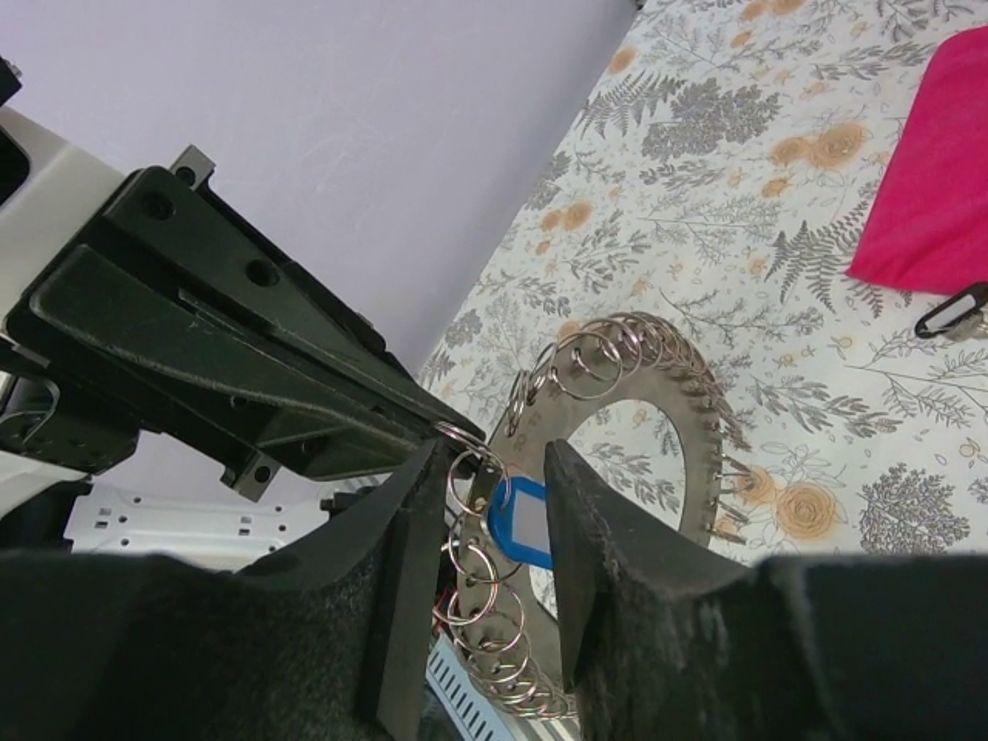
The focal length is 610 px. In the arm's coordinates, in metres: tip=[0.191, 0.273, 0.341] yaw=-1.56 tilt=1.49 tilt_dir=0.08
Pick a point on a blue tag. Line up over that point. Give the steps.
Blue tag: pixel (516, 516)
Spot straight below the gripper: (882, 640)
Error right in the picture ≈ -0.016 m
Error up in the picture ≈ -0.005 m, ignoring height (the point only appears above the landing spot because of the viewpoint)
Picture right, in the arm's axes = (cos(yaw), sin(yaw)) = (cos(-1.56), sin(-1.56)) = (0.011, -1.000)
Picture up, in the arm's axes = (-sin(yaw), cos(yaw)) = (1.000, 0.011)
Move = error right · picture right + error up · picture up = -0.016 · (0.011, -1.000) + (-0.005) · (1.000, 0.011) = (-0.005, 0.016) m
New position = tip + move = (0.191, 0.273) + (-0.005, 0.016) = (0.186, 0.289) m
Distance to move = √((-0.005)² + 0.016²) = 0.017 m
Already lined up (within 0.02 m)? 0.017 < 0.02, so yes
